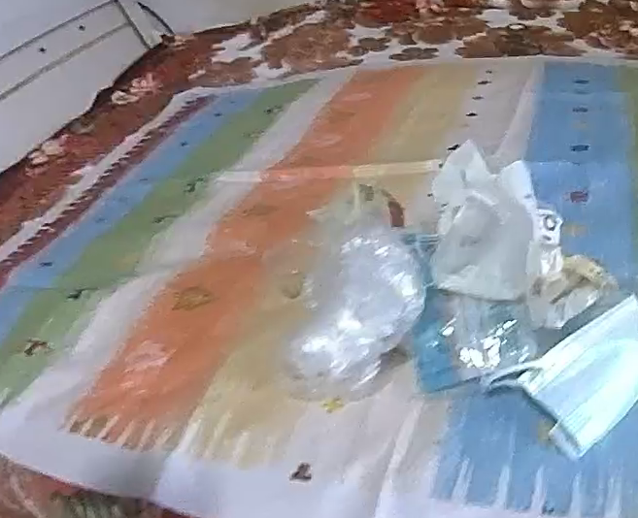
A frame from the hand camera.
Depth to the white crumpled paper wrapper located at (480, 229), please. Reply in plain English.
The camera sees the white crumpled paper wrapper located at (480, 229) at a depth of 385 millimeters.
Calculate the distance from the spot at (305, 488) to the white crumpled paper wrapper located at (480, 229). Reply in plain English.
The segment joining the spot at (305, 488) and the white crumpled paper wrapper located at (480, 229) has a length of 200 millimeters.
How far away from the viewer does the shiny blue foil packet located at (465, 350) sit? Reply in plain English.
In this image, the depth of the shiny blue foil packet located at (465, 350) is roughly 358 millimeters.
